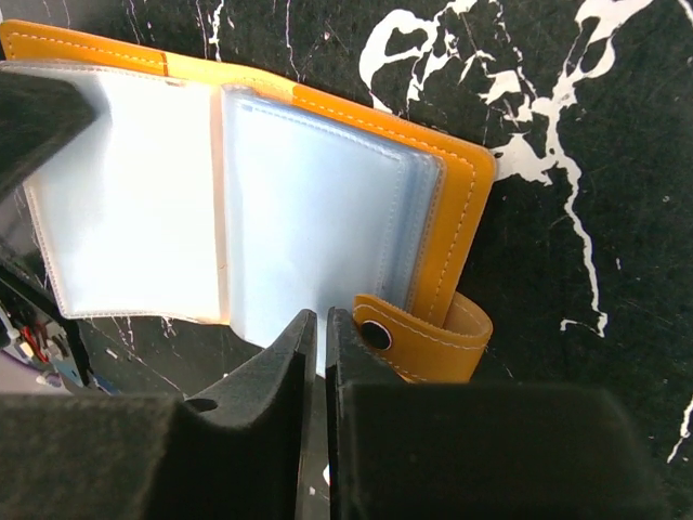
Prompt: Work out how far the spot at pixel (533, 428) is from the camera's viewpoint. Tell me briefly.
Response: Roughly 3 centimetres from the viewpoint.

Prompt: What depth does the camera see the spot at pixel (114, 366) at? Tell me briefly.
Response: Estimated at 32 centimetres.

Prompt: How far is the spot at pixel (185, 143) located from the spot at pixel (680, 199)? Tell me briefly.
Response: Around 13 centimetres, point to point.

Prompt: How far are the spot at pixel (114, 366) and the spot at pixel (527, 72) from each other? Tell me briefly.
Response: Just about 32 centimetres.

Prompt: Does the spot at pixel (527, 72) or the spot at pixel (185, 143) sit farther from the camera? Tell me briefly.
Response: The spot at pixel (185, 143) is further.

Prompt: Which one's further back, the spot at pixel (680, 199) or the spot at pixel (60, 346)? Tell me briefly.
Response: My answer is the spot at pixel (60, 346).

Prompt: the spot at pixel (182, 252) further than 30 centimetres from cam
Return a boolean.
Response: false

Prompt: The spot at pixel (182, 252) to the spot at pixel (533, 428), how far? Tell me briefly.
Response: 15 centimetres

